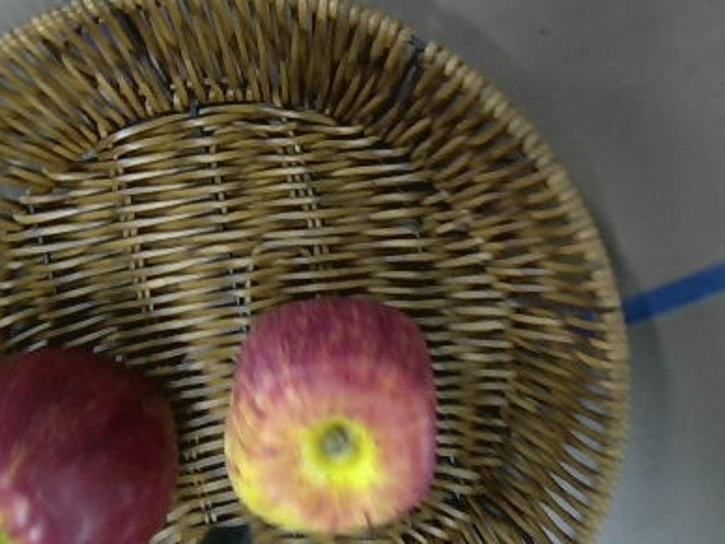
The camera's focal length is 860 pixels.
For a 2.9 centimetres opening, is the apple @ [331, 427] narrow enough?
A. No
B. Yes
A
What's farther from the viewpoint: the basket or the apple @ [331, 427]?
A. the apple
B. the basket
B
